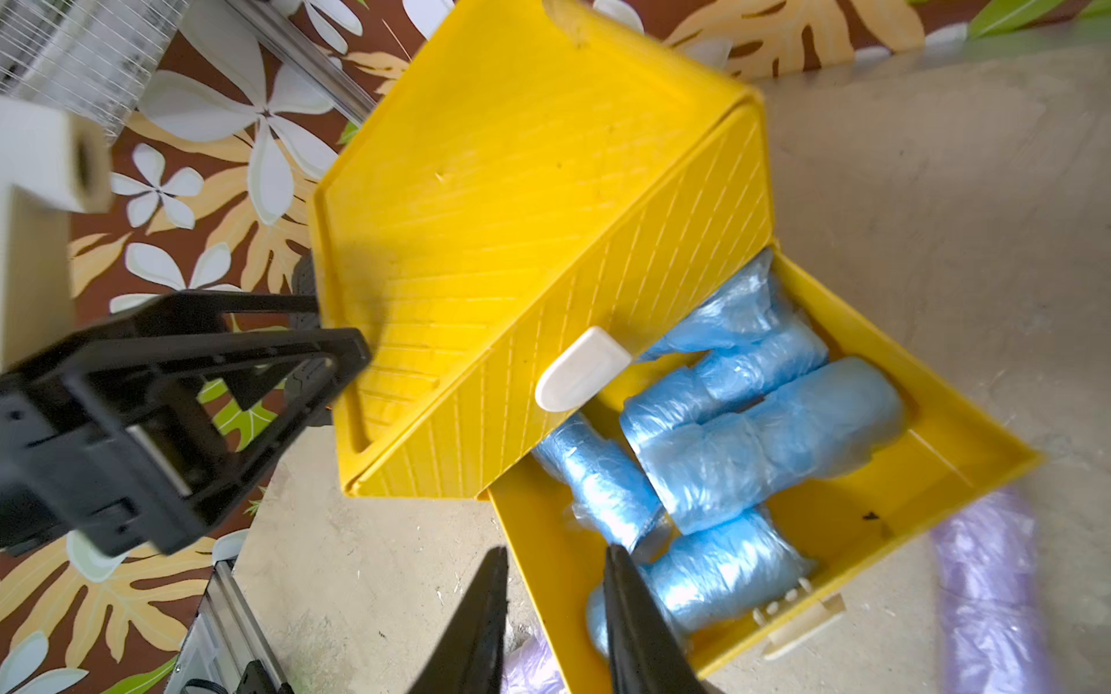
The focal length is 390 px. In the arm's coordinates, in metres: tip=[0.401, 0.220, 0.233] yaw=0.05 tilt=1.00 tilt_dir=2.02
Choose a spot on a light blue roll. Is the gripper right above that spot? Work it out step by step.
Light blue roll: at (738, 374)
Going straight down, the gripper lands at: (676, 554)
Offset right in the picture ≈ 0.040 m
Offset up in the picture ≈ 0.073 m
Picture right, in the arm's axes = (cos(yaw), sin(yaw)) = (cos(0.05), sin(0.05)) = (0.999, 0.050)
Picture up, in the arm's axes = (-sin(yaw), cos(yaw)) = (-0.050, 0.999)
Move = offset right * picture right + offset up * picture up = 0.040 * (0.999, 0.050) + 0.073 * (-0.050, 0.999) = (0.036, 0.075) m
New position = tip + move = (0.401, 0.220) + (0.036, 0.075) = (0.437, 0.295) m
Distance to move = sqrt(0.036^2 + 0.075^2) = 0.083 m
Lined up (within 0.02 m)? 0.083 >= 0.02, so no
